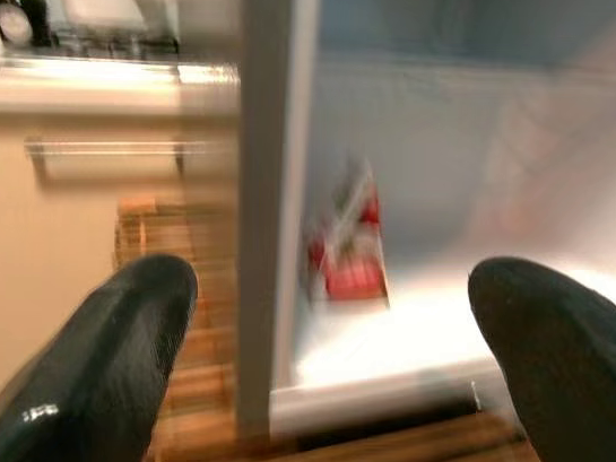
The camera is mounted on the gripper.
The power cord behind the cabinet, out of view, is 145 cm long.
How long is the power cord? The power cord is 145 cm long.
Has pixel (48, 214) got more than 30 inches of space between it and the camera? no
Work out which of pixel (479, 269) and the carton at (352, 246) is closer to the camera. Reply in plain English. Pixel (479, 269) is in front.
How far from the carton at (352, 246) is pixel (165, 336)? Reply in plain English. Close to 12.2 inches.
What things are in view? A blurry package in a pale compartment, a cabinet front with a bar handle, a counter with items on it, a brown wood-look floor and two dark gripper fingers are in view.
Check whether the distance from the camera to pixel (165, 336) is below 1.9 inches. no
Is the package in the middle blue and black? No, the package in the middle is red and white.
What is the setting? It looks like an indoor kitchen area with a wood-look floor.
